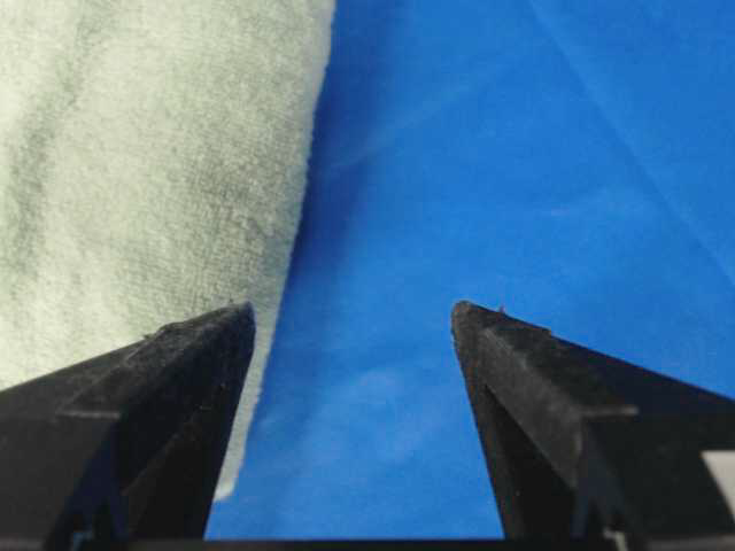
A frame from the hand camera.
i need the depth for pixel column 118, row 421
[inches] It's roughly 3.3 inches from the lens.
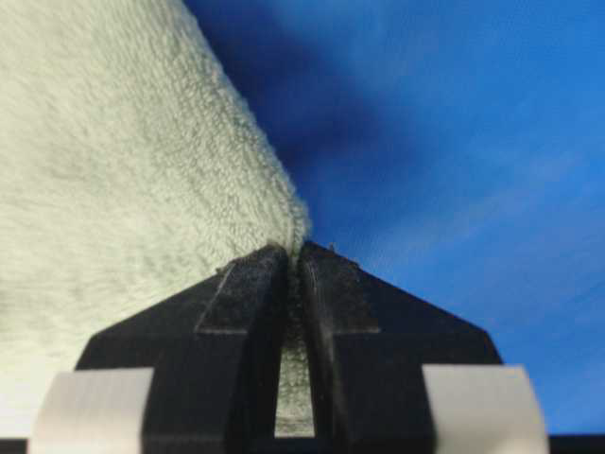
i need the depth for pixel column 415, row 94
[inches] It's roughly 8.9 inches from the lens.
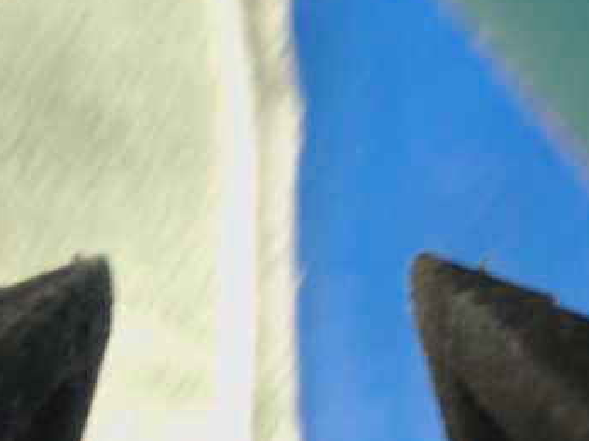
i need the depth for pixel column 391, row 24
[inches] It's roughly 12.1 inches from the lens.
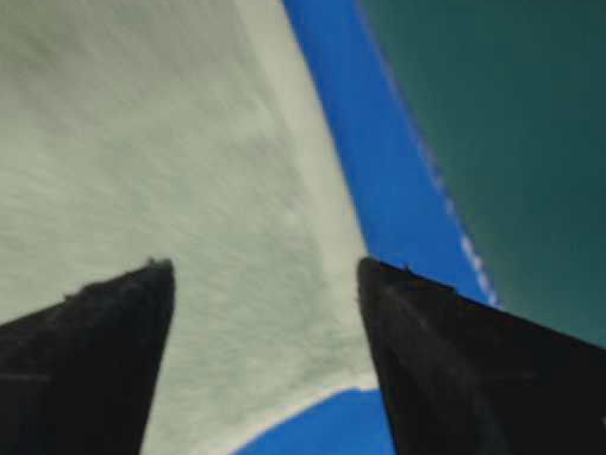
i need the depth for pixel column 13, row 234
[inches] It's roughly 10.9 inches from the lens.
